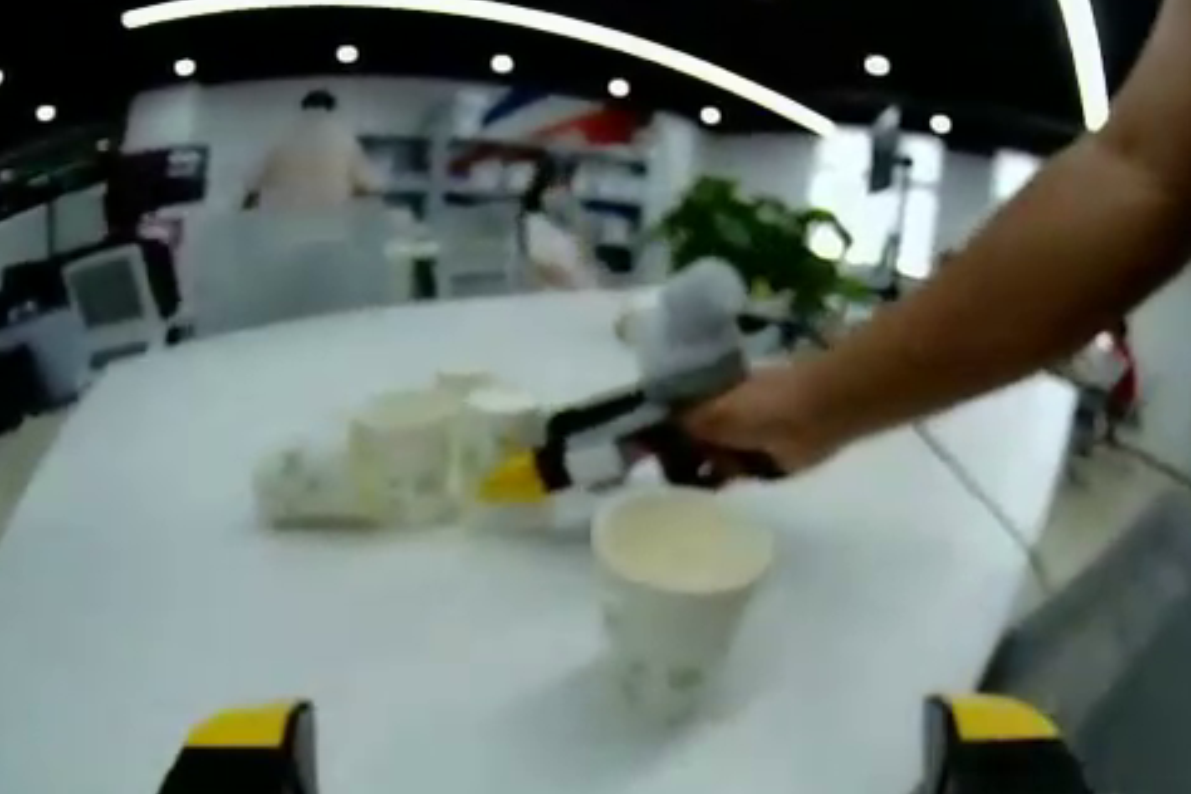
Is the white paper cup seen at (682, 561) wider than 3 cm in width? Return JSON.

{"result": true}

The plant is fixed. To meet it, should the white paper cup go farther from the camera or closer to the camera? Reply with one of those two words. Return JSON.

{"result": "farther"}

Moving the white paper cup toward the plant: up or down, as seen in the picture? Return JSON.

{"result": "up"}

